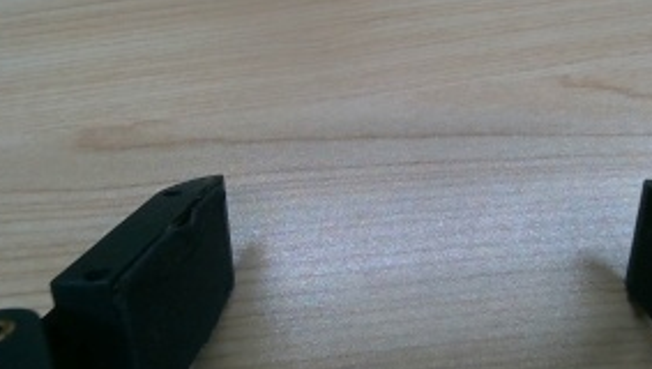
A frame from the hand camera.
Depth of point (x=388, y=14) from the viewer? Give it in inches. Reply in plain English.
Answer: From the viewpoint of this photo, point (x=388, y=14) is 5.3 in away.
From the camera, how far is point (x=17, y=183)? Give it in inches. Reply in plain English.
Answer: The estimated depth of point (x=17, y=183) from the camera is 4.7 in.
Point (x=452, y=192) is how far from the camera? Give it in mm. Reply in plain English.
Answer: Point (x=452, y=192) lies at roughly 108 mm from the camera.
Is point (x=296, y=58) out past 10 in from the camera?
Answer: No
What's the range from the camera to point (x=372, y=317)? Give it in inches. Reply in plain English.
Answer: Point (x=372, y=317) lies at roughly 3.8 in from the camera.
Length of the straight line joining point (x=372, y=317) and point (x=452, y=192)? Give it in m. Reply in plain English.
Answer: Point (x=452, y=192) lies at a distance from point (x=372, y=317) of about 0.032 m.
